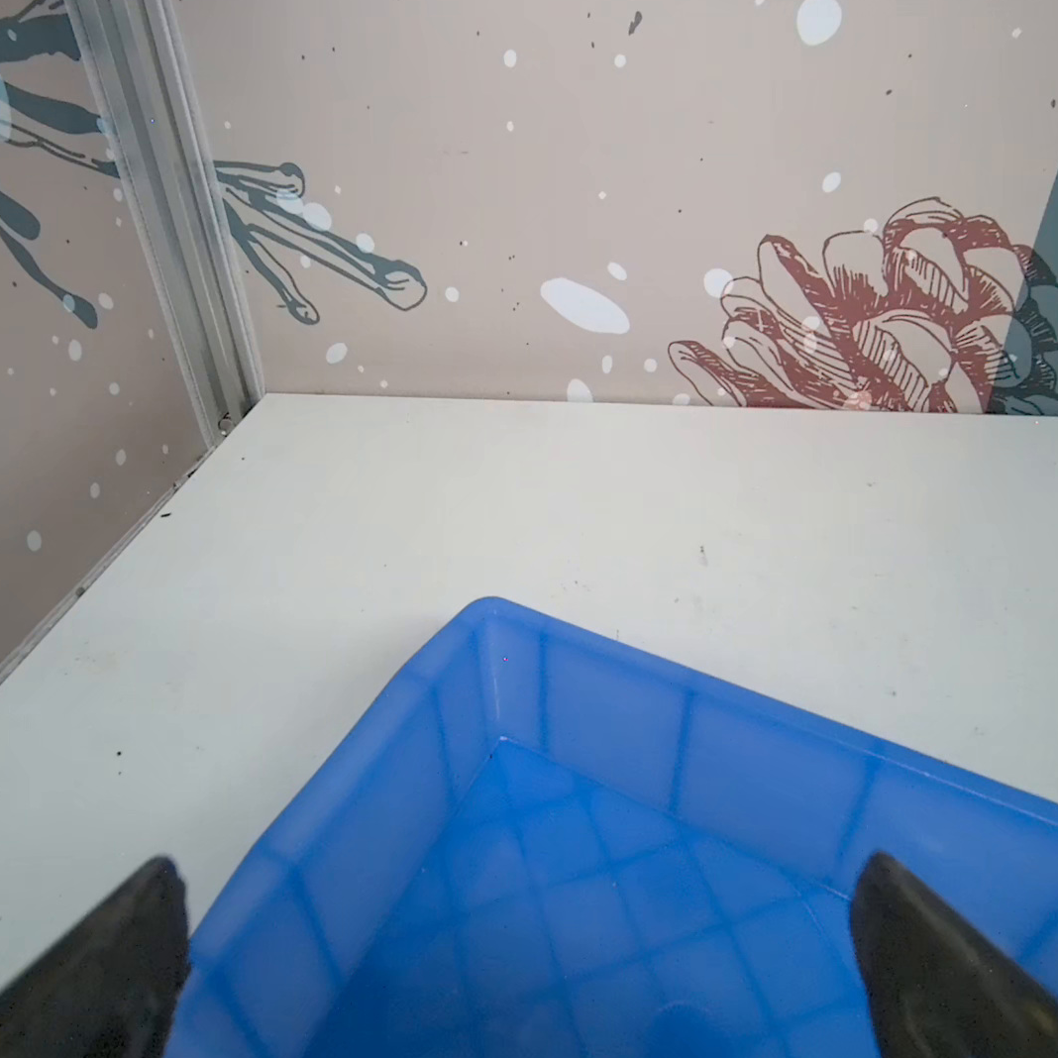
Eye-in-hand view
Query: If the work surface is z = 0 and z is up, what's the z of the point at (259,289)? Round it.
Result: 2 in
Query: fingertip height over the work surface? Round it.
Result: 5 in
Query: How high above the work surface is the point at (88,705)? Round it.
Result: 0 in
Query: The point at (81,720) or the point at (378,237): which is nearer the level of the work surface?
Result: the point at (81,720)
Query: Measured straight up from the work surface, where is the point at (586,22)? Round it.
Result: 8 in
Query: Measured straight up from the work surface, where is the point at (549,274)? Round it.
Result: 3 in
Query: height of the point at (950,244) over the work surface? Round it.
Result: 3 in
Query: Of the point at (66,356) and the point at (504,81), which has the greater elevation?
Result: the point at (504,81)
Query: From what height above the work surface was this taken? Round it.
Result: 8 in
